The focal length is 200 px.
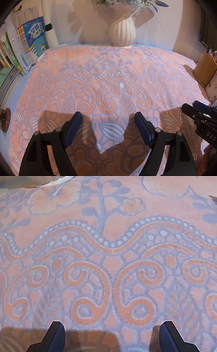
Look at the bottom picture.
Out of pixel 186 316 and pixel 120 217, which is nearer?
pixel 186 316

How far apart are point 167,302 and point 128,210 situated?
0.117 m

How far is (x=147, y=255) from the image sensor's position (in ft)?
0.537

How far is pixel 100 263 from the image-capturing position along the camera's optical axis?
6.51 inches

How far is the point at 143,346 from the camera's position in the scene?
0.115 m

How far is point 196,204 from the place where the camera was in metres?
0.205

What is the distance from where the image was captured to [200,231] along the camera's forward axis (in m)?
0.175

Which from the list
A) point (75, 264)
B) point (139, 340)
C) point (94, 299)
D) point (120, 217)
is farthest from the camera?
point (120, 217)

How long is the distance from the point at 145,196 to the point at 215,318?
0.165 metres

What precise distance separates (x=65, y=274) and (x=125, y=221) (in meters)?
0.083

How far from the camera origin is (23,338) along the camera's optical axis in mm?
128

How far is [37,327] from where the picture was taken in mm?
132

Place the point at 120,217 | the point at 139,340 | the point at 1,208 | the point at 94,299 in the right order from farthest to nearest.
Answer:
the point at 1,208
the point at 120,217
the point at 94,299
the point at 139,340

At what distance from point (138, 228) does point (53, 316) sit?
0.371 feet

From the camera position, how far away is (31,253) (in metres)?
0.187

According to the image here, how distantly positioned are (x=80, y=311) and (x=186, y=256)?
0.098 m

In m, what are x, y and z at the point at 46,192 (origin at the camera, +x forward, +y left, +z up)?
(0.270, 0.093, 0.108)

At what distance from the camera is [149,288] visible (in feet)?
0.469

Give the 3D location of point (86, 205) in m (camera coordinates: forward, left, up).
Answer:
(0.227, 0.026, 0.071)

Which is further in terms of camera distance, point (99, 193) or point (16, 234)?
point (99, 193)

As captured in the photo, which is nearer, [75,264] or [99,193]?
[75,264]

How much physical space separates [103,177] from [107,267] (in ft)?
0.554

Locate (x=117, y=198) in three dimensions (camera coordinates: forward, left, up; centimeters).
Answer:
(23.0, -1.1, 8.0)
